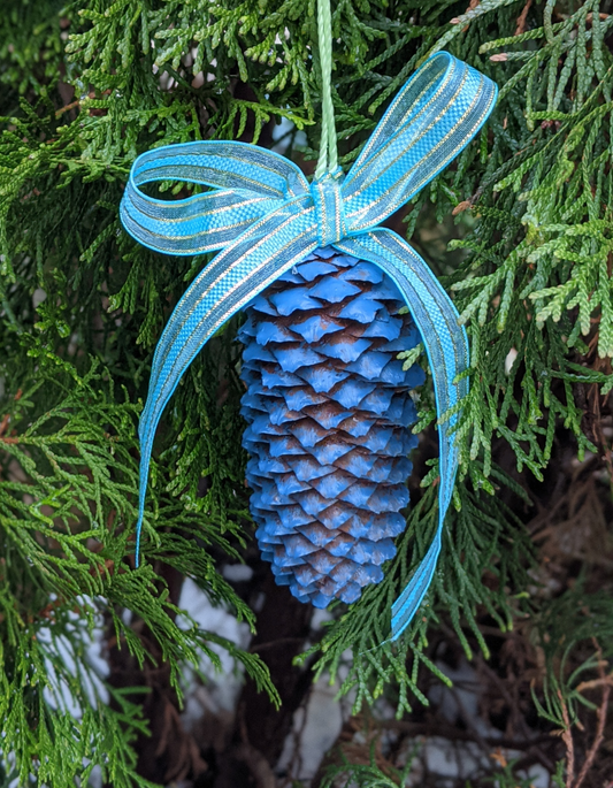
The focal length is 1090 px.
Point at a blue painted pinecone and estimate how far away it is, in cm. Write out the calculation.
Position in the image: (329, 423)
Endpoints: (322, 606), (329, 247)
Size in pixels = sqrt((329 - 322)**2 + (606 - 247)**2) = 359 px
Actual size ~ 10.3 cm
Depth = focal length * actual size / size in pixels = 1090 * 10.3 / 359 = 31.3 cm
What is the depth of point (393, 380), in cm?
31.0
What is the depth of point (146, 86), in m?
0.352
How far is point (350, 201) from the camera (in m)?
0.305
